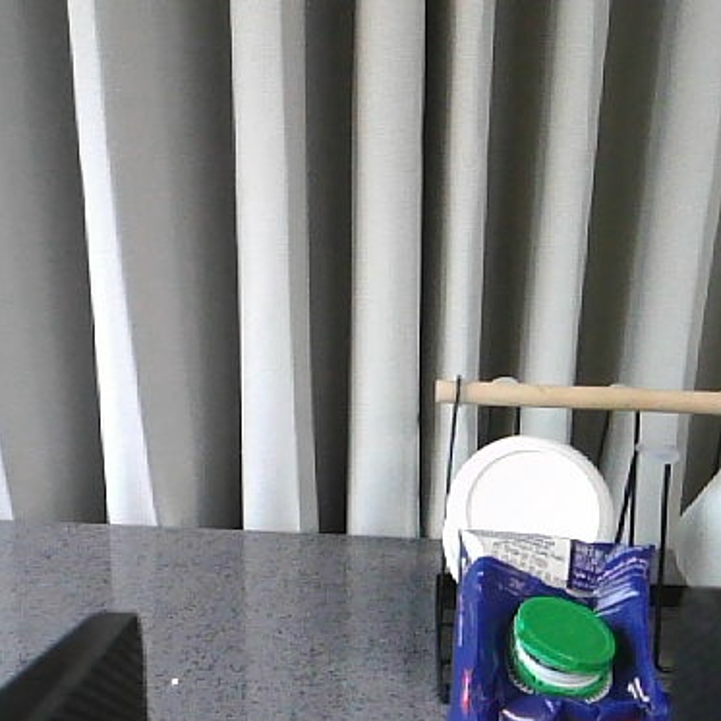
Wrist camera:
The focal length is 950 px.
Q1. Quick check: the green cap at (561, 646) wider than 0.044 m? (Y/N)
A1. N

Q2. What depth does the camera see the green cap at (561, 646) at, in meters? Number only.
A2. 0.266

